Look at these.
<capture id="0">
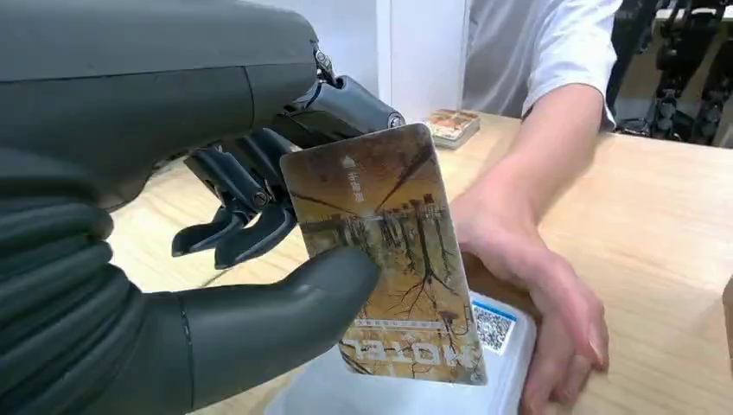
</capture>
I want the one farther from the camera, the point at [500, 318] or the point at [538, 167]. The point at [538, 167]
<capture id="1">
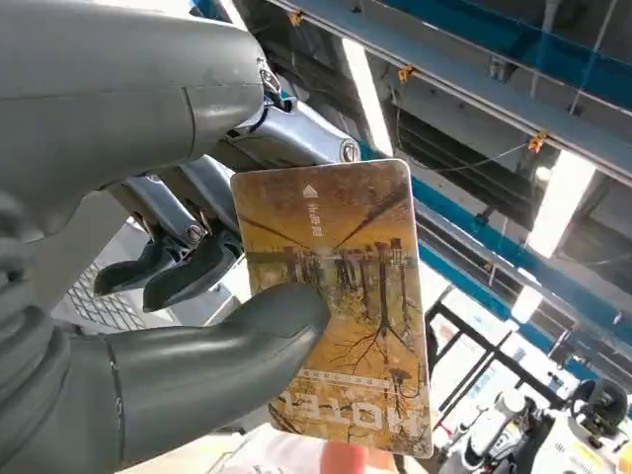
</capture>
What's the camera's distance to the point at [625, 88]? 156.6 cm
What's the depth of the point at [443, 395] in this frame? 440.9 cm
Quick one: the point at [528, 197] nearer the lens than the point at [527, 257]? Yes
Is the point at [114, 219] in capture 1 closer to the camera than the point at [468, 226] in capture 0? No
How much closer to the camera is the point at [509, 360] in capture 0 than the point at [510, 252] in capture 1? 301.7 cm
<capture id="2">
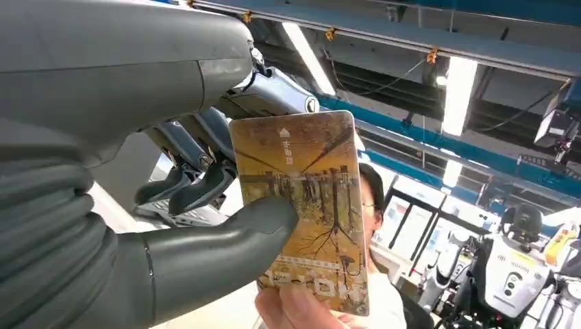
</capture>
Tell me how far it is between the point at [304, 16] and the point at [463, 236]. 196.7 cm
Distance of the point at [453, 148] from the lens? 307.5 cm
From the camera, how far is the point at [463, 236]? 157.9 cm
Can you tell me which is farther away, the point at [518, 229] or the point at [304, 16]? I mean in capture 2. The point at [304, 16]
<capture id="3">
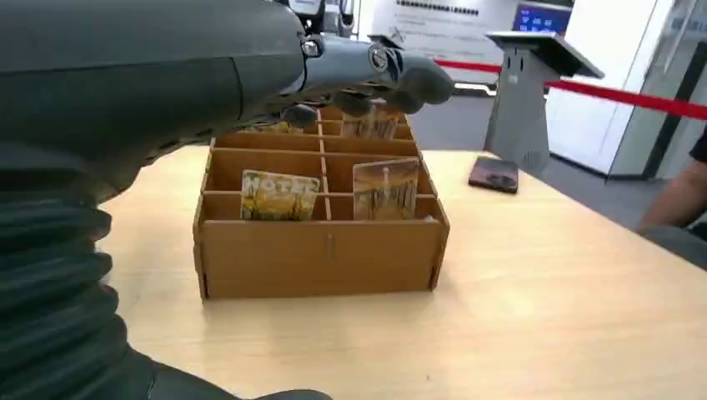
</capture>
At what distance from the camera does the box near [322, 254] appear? 30.0 cm
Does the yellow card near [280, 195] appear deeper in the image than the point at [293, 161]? No
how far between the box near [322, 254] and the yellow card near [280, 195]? 6.3 cm
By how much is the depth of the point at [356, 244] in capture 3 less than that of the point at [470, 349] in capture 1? 428.5 cm
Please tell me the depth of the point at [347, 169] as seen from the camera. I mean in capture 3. 35.7 cm
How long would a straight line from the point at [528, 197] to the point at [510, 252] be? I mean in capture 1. 59.6 cm
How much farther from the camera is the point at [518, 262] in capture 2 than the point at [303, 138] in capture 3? 99.6 cm
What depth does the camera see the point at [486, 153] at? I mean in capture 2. 295.6 cm
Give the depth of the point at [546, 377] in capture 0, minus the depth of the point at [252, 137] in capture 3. -17.1 cm
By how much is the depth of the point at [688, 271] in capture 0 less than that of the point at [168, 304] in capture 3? 4.4 cm
